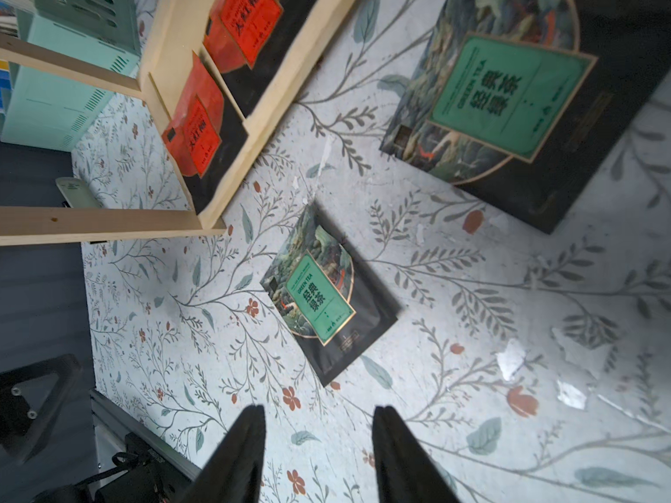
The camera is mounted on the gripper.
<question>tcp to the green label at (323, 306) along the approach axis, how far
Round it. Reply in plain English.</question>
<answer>The approach-axis offset between the TCP and the green label at (323, 306) is 4 in.</answer>
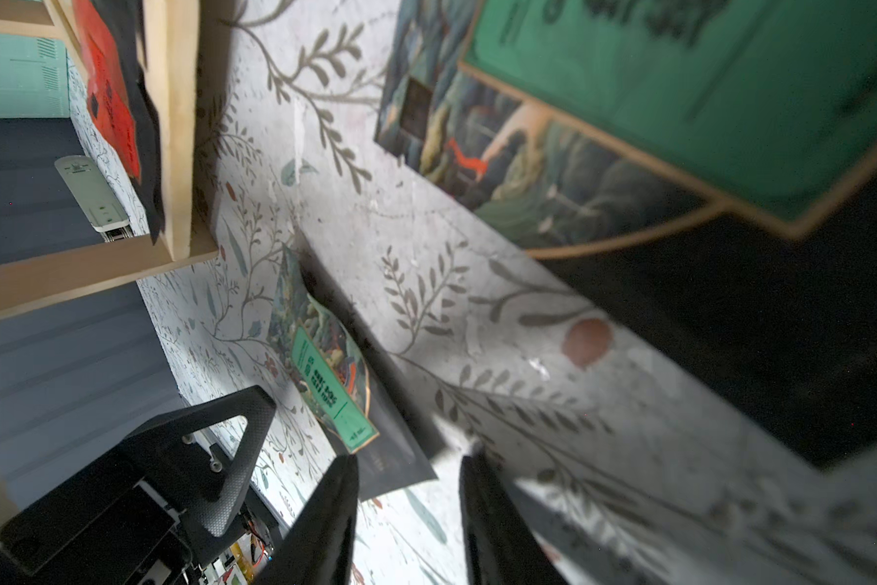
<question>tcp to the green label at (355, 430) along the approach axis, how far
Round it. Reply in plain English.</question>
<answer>The approach-axis offset between the TCP and the green label at (355, 430) is 1 in.</answer>
